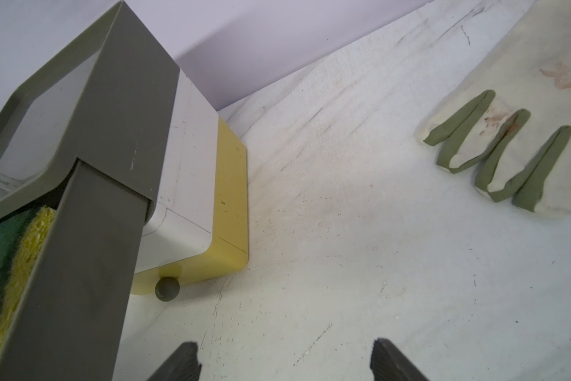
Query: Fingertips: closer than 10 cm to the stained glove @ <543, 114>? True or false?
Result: false
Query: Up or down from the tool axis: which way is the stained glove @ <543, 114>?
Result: up
